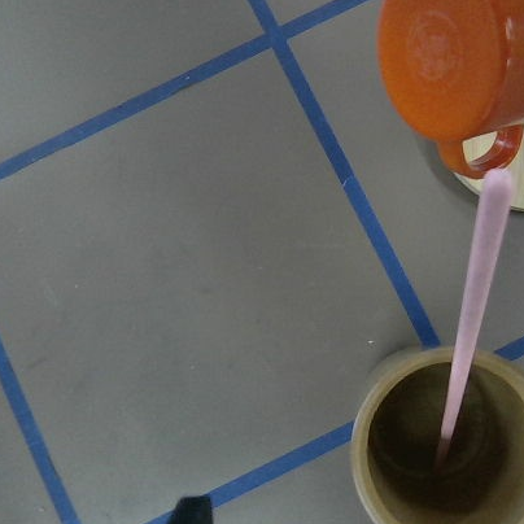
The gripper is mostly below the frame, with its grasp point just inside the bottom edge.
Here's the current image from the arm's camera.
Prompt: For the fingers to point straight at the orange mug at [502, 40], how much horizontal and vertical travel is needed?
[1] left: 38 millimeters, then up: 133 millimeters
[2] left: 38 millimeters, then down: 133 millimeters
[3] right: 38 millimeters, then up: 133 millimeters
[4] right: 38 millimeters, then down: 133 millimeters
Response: 3

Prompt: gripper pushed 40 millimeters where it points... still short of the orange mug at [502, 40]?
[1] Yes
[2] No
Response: 1

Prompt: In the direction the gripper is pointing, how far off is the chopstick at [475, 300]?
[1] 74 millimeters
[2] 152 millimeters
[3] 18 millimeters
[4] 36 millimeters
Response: 4

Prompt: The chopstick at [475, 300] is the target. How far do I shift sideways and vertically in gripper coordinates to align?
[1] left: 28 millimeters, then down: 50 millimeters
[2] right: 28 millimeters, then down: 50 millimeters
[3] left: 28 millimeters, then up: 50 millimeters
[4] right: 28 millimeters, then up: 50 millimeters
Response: 4

